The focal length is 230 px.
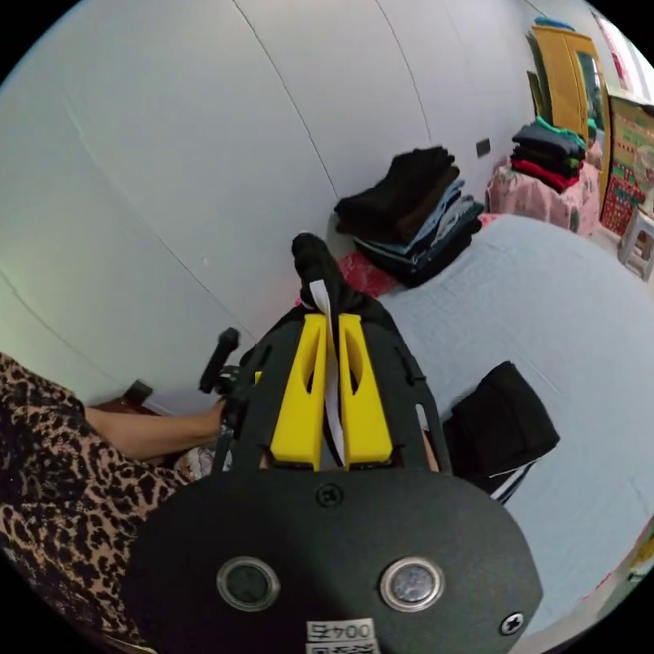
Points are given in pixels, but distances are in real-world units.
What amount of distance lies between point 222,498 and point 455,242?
715mm

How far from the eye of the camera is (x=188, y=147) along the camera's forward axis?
41.3 cm

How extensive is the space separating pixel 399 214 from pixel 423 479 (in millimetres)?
612

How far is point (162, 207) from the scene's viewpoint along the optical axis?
0.468 meters

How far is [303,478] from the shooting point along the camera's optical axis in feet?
0.160

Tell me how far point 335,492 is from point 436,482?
2.6 centimetres

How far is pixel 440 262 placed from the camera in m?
0.581

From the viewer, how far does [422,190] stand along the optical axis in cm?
51.7

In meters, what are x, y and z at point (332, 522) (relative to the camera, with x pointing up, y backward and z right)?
(-0.044, -0.040, 0.001)

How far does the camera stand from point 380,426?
0.214 ft

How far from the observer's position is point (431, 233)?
1.814ft

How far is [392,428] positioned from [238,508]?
0.049 meters

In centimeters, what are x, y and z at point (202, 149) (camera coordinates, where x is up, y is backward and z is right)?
(46.4, -43.4, -33.3)

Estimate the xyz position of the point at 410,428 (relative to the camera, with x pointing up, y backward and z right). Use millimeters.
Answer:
(-32, -64, 26)

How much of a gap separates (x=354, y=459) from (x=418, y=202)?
645mm

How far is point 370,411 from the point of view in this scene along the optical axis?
70mm

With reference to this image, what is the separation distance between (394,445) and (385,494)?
18mm

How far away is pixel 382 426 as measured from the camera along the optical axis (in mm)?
65
